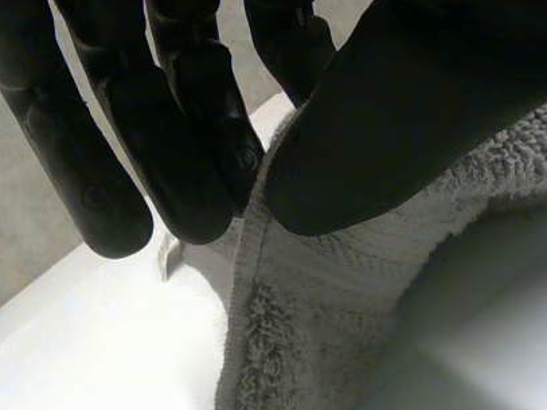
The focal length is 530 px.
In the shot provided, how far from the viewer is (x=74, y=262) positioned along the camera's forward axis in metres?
0.616

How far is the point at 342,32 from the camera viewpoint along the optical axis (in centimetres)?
73.5

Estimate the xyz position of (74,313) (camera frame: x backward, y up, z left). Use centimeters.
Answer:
(-48.9, -10.4, 18.9)

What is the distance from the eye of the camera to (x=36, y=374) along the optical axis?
0.420 metres

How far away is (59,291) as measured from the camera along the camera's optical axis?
562mm

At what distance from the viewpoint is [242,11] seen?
683 mm

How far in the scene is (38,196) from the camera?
64.7cm

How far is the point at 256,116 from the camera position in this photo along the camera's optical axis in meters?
0.692

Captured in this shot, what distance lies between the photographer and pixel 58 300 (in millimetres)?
541

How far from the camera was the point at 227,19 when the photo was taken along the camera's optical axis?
0.679 m
